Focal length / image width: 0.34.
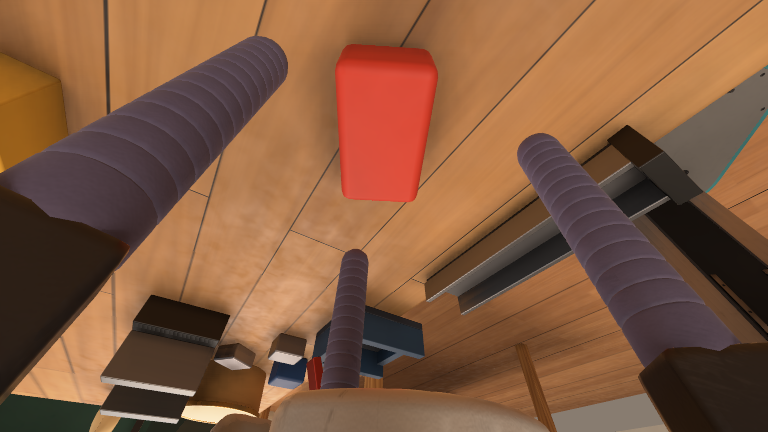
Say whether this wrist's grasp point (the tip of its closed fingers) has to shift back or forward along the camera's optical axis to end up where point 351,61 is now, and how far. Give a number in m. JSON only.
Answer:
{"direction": "forward", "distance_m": 0.029}

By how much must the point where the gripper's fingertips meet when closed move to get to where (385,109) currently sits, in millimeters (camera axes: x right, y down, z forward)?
(-1, -46, 45)

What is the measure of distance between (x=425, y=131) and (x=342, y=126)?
0.189 feet

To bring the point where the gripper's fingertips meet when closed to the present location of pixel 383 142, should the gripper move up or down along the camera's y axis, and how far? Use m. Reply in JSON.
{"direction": "up", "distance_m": 0.029}

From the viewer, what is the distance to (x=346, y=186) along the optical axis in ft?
0.751

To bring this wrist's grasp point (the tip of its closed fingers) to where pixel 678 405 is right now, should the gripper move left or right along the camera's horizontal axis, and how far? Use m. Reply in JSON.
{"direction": "right", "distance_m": 0.054}

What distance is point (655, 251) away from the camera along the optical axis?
2.78 inches

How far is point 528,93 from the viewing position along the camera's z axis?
0.736 feet

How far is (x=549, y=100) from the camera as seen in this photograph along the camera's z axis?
0.228 metres

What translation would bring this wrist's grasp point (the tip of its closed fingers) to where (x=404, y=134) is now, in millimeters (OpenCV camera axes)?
(12, -33, 57)

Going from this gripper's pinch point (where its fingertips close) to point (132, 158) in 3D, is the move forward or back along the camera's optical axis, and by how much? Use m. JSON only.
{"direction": "back", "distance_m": 0.096}

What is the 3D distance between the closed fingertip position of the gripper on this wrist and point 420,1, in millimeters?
128

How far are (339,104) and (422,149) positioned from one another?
6.6cm

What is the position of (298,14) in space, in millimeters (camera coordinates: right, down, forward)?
(-58, -137, 191)

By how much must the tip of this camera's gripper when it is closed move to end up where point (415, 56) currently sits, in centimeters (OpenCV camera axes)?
(1.8, -7.9, 4.2)

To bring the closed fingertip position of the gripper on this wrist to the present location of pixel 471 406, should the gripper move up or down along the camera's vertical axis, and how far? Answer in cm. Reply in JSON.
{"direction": "down", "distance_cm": 5.0}

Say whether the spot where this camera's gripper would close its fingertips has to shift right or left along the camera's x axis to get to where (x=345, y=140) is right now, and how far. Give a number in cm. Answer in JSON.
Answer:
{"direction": "left", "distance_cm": 3.0}

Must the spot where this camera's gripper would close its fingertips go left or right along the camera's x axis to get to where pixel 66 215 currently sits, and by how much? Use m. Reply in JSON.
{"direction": "left", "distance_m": 0.040}

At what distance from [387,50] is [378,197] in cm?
10.6

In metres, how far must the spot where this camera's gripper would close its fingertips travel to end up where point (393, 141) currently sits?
0.068
